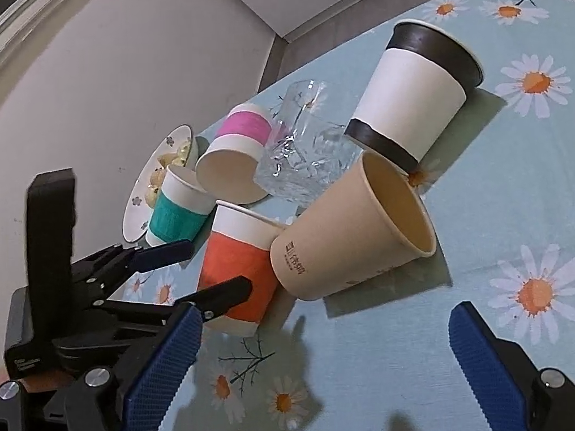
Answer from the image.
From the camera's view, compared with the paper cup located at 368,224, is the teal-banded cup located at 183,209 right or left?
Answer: left
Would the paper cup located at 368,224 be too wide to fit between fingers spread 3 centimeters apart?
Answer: Yes
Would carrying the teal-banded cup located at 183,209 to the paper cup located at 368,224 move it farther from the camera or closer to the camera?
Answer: closer
